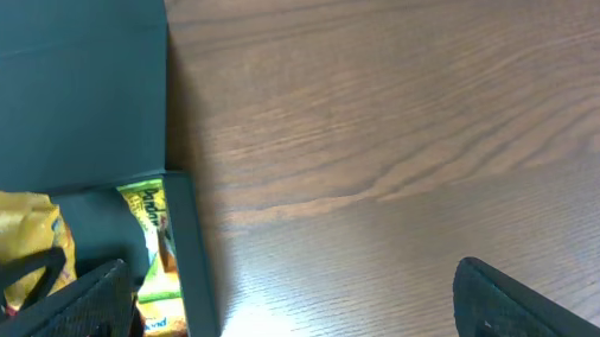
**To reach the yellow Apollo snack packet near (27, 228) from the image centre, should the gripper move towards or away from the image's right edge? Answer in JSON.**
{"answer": "away from"}

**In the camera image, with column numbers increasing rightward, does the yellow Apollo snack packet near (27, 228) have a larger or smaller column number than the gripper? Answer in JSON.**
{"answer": "smaller"}

